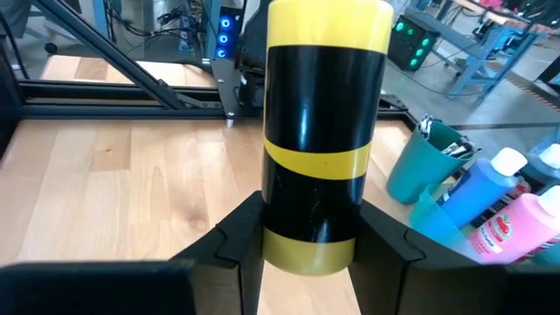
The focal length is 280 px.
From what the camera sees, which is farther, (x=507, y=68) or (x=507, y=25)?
(x=507, y=68)

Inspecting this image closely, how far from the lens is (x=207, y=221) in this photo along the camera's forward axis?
1.167 feet

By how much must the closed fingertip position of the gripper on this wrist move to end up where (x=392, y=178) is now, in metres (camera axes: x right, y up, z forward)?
(0.177, -0.018, 0.358)

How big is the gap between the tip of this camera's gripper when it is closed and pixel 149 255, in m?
0.267

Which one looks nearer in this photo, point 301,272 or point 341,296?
point 301,272

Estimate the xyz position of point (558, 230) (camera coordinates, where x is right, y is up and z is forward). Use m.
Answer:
(0.297, -0.079, 0.299)

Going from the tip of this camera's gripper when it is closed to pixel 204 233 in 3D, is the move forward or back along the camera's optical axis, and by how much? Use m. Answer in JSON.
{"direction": "forward", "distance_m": 0.235}

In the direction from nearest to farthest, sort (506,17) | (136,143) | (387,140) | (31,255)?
(31,255) → (136,143) → (387,140) → (506,17)

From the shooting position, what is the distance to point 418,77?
327.7 cm

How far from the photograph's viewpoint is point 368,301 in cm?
7.9

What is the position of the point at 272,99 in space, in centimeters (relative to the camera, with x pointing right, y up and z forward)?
(-0.2, 1.6, 8.0)

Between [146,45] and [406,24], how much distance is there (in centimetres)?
280.0

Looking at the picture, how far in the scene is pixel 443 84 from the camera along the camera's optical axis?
3300 millimetres

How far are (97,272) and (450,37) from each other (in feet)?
12.386

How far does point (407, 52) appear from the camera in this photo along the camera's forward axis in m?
3.269

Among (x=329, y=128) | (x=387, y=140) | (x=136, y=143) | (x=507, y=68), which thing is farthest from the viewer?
(x=507, y=68)

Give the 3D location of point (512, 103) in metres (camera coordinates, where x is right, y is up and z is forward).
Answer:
(2.835, 0.633, 3.413)

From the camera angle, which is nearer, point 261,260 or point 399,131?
point 261,260

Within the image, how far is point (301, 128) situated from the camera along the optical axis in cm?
7.6

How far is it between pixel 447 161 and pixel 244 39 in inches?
13.34

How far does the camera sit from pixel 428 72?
3.476m

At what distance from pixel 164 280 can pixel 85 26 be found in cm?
42.6

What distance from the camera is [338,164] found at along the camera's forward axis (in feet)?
0.254

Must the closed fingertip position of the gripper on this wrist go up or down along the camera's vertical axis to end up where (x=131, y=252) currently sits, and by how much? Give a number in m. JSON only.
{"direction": "down", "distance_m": 0.086}

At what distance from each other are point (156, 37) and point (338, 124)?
100.43 inches

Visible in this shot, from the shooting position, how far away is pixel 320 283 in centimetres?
33.4

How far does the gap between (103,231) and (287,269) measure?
305 mm
